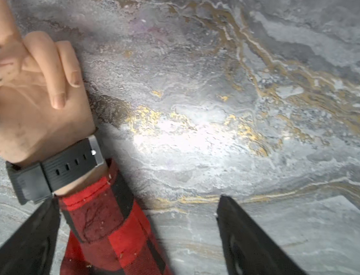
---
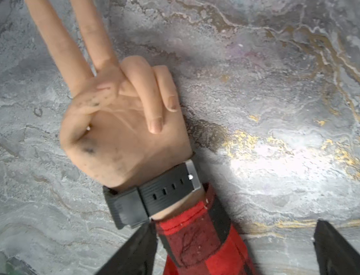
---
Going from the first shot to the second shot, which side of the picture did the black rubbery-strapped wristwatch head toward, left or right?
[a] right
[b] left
[a]
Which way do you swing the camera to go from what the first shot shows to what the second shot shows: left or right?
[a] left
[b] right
[a]
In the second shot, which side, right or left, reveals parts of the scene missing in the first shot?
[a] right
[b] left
[b]
